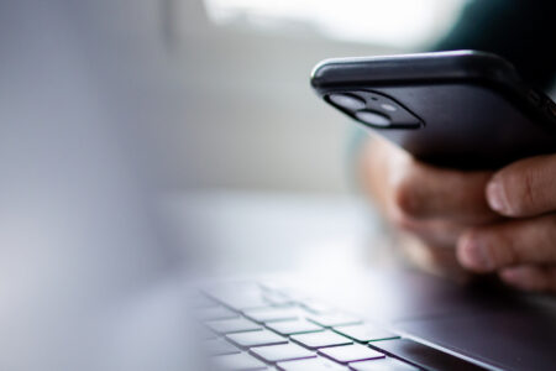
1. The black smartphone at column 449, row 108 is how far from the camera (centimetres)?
33.0 centimetres
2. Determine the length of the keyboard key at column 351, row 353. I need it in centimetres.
2.2 centimetres
